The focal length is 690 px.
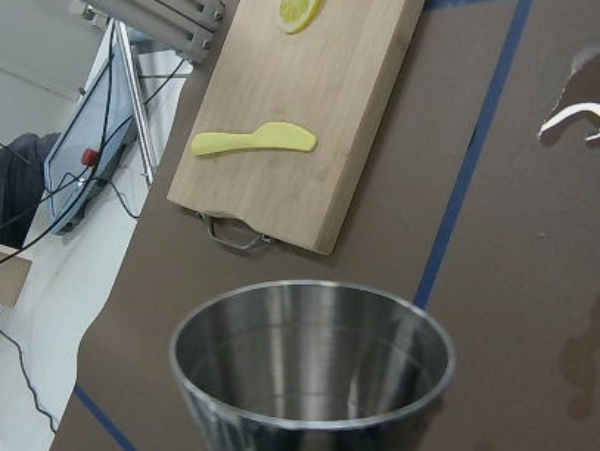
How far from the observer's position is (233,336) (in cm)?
19.1

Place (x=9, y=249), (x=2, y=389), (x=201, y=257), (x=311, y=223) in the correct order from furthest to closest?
(x=9, y=249), (x=2, y=389), (x=201, y=257), (x=311, y=223)

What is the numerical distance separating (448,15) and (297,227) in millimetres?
172

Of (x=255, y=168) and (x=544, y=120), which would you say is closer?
(x=544, y=120)

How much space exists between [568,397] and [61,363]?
0.835 metres

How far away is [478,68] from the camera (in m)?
0.419

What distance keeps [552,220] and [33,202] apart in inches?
50.14

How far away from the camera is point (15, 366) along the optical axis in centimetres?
112.9

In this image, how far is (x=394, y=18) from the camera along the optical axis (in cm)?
47.0

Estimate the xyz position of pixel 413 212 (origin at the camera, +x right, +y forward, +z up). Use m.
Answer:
(0.069, 0.422, 0.008)

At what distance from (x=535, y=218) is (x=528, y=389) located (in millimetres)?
86

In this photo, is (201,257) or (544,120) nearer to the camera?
(544,120)

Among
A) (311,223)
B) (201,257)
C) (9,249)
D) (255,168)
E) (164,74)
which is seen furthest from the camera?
(9,249)

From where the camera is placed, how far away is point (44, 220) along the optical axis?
4.063 feet

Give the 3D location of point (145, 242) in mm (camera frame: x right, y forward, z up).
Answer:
(-155, 680, -17)

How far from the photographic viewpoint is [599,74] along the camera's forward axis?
0.356 meters

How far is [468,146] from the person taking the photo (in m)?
0.406

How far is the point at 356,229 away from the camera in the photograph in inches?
17.92

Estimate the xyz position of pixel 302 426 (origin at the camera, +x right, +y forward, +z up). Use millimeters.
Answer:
(1, 144, -42)

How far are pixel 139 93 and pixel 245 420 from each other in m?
0.916

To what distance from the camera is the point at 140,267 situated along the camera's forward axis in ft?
2.194

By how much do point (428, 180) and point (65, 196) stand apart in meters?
0.836
